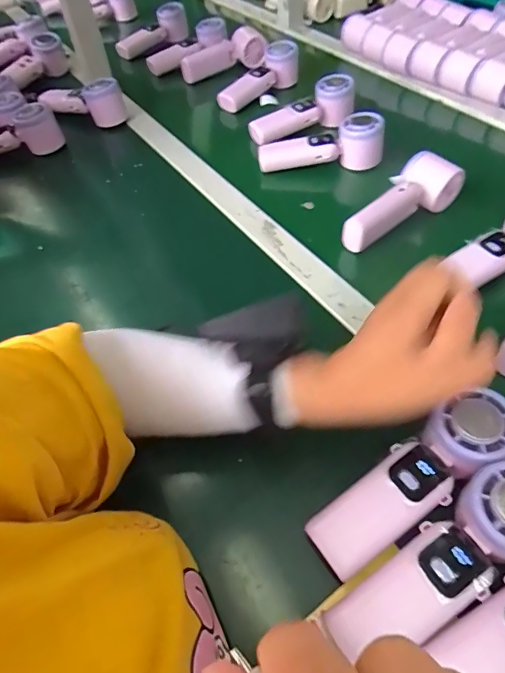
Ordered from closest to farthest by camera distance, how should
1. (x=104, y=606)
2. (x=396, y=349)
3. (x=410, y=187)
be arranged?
(x=104, y=606) < (x=396, y=349) < (x=410, y=187)

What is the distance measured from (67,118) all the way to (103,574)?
28.92 inches

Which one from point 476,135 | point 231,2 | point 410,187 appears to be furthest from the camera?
point 231,2

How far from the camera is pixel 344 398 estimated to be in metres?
0.269

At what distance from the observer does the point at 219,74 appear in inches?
30.67

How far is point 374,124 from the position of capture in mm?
537

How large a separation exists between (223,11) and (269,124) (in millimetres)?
701

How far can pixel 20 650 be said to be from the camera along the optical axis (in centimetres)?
15.6

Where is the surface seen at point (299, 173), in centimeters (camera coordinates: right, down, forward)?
(6.6, -22.9, 59.2)

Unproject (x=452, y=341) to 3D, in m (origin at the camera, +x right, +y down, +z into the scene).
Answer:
(0.116, 0.003, 0.244)

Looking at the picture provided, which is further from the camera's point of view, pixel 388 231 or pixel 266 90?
pixel 266 90

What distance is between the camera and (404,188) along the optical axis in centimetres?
47.5

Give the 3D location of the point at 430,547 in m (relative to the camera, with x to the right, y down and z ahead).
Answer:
(0.112, 0.132, 0.265)

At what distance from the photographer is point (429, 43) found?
0.678m

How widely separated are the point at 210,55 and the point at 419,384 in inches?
29.17

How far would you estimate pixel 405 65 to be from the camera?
2.323 ft

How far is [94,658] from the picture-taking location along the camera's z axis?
17.0 cm

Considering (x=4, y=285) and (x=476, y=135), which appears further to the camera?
(x=476, y=135)

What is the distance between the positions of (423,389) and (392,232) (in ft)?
1.001

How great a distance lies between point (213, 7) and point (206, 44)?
0.432 m

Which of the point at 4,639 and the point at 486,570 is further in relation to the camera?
the point at 486,570

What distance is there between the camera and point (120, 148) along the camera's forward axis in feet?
2.166

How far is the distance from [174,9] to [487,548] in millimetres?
1024
